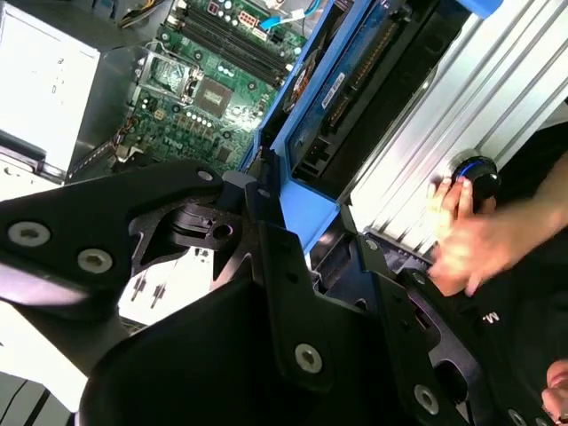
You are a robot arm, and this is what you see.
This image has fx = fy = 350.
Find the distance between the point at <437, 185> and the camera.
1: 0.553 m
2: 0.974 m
1
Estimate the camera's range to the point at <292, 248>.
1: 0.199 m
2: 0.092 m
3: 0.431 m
2
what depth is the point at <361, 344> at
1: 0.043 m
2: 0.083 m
2
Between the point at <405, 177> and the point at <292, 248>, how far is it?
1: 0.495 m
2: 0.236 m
1
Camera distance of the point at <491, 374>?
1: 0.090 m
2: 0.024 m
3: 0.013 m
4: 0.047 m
1
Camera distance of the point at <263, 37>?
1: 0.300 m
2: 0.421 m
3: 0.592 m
2
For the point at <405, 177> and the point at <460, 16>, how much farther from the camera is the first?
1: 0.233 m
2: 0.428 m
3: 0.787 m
2
